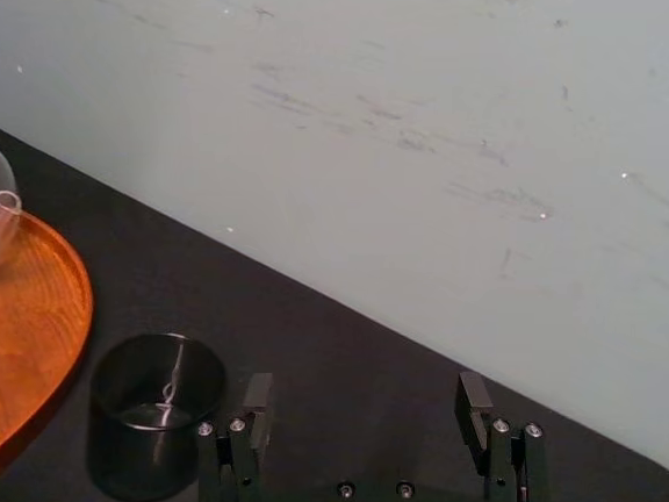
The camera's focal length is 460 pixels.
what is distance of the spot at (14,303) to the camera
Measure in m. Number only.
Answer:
0.318
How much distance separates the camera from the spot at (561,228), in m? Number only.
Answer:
0.355
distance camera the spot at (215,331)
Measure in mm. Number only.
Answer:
356
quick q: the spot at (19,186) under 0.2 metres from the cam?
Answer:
No
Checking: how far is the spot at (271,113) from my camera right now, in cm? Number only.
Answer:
41.2
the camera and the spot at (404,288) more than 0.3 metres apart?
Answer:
Yes
